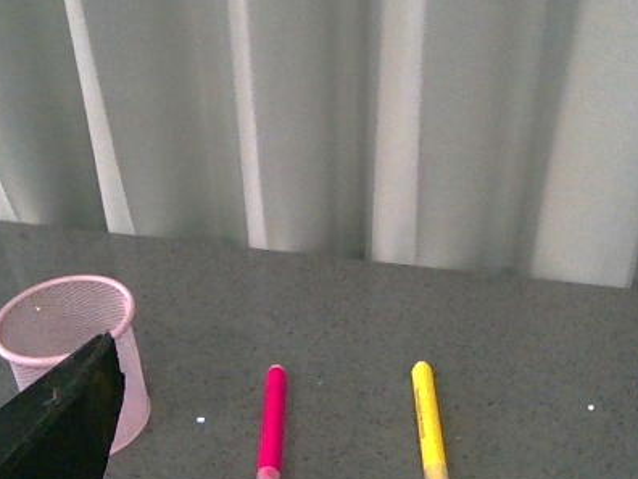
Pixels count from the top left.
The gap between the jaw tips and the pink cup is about 39.7cm.
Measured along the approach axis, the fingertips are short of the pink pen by 23.3cm.
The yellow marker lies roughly 37.8cm from the fingertips.
